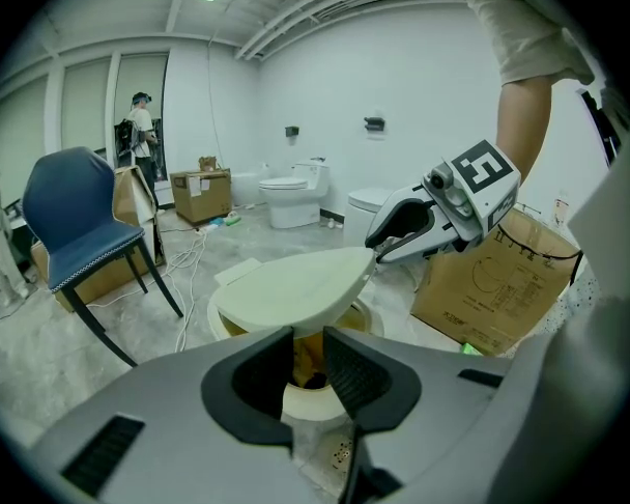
How far back from the lens is point (250, 217)? (Unit: m) Answer: 1.82 meters.
Next: point (219, 193) or point (182, 244), which is closer to the camera? Answer: Point (182, 244).
Tell me how far into the scene point (201, 132) sits, measured from the camera. (Unit: m) Answer: 1.81 meters.
Is point (206, 225) further away from the camera than point (204, 339)? Write 1 for yes and 0 for no. Answer: 1
